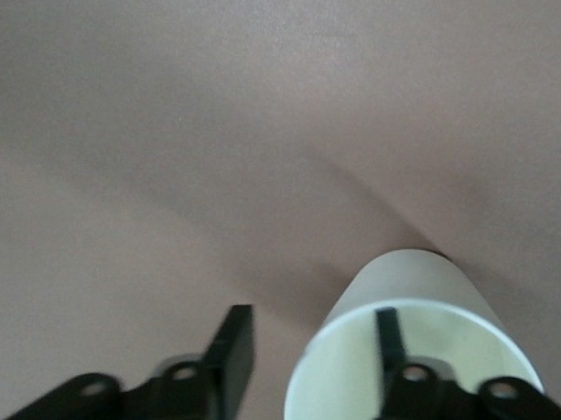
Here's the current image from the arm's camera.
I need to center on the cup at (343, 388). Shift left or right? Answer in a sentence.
To reach the cup at (343, 388), the hand has to go right.
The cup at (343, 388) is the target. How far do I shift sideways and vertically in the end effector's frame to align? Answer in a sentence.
In gripper coordinates, pointing the fingers straight at the cup at (343, 388) calls for a shift of 0.4in right and 1.0in down.
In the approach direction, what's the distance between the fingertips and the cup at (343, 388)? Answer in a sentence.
Moving straight along its axis, the tool tip reaches the level of the cup at (343, 388) after 0.8in.
